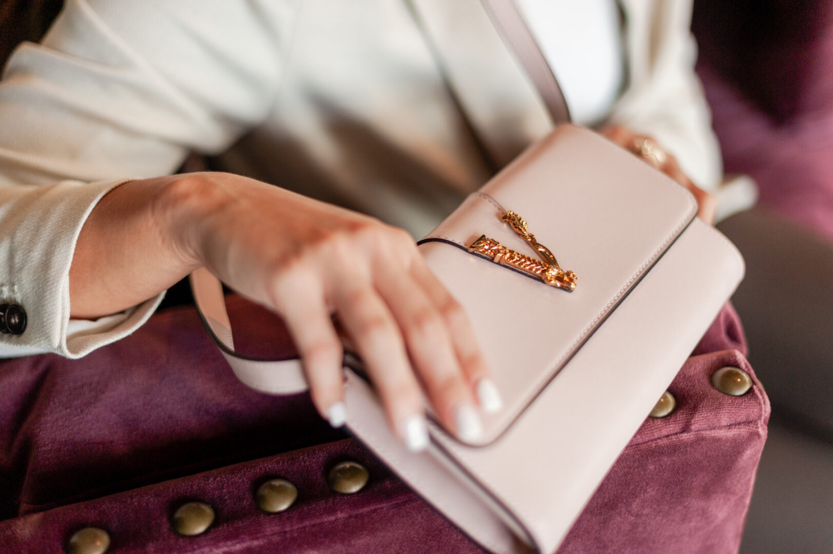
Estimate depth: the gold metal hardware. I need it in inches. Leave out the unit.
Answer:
11.0
